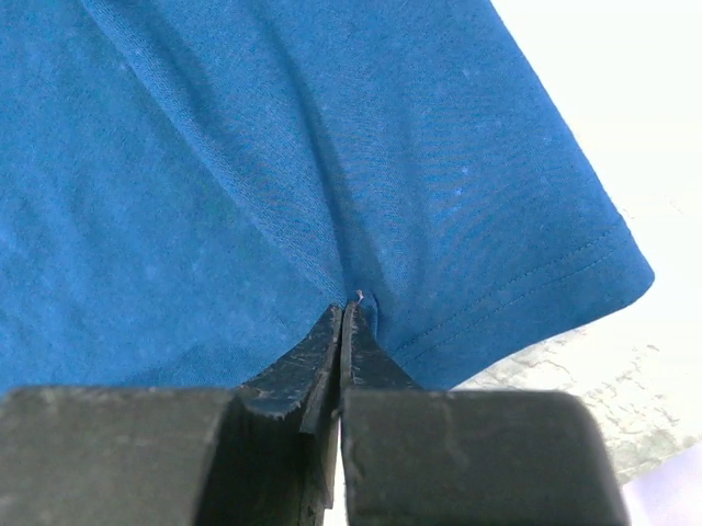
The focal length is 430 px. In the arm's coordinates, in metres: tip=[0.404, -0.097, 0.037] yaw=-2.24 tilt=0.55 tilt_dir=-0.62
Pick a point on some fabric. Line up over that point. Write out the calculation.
Fabric: at (223, 167)
Going straight down, the gripper lands at: (346, 297)
Error right in the image ≈ -0.043 m
Error up in the image ≈ 0.049 m
Image right, in the arm's axes = (cos(yaw), sin(yaw)) = (cos(-2.24), sin(-2.24)) = (-0.620, -0.784)
Image up, in the arm's axes = (-sin(yaw), cos(yaw)) = (0.784, -0.620)
Move = error right × image right + error up × image up = -0.043 × (-0.620, -0.784) + 0.049 × (0.784, -0.620) = (0.065, 0.003) m
Target = tip + move = (0.404, -0.097) + (0.065, 0.003) = (0.469, -0.094) m
Length of the move = √(0.065² + 0.003²) = 0.065 m
Already lined up (within 0.02 m)? 0.065 ≥ 0.02, so no
